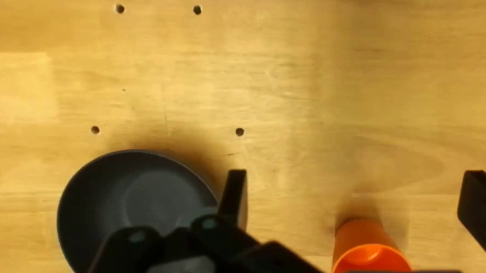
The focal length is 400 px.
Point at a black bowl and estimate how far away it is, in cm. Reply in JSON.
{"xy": [134, 188], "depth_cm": 44.5}
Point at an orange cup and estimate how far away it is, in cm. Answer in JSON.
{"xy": [365, 252], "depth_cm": 39.1}
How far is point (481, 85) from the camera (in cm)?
40.3
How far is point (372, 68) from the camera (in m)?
0.407
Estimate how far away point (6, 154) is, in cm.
45.3
